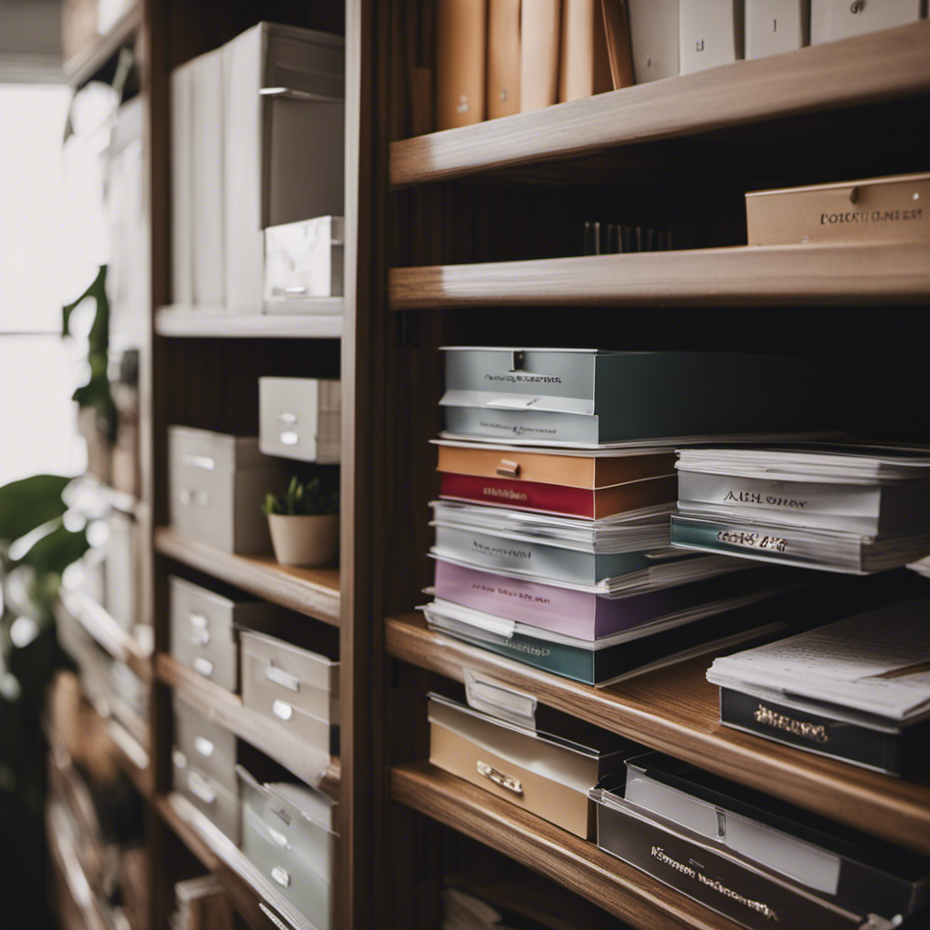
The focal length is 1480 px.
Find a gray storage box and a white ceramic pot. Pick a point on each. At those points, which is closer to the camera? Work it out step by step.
Gray storage box: pixel (624, 394), depth ~ 127.8 cm
White ceramic pot: pixel (305, 539), depth ~ 164.8 cm
Comparison: 127.8 < 164.8
Answer: gray storage box
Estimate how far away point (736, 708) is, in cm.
116.9
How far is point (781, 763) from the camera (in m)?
1.12
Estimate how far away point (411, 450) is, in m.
1.47
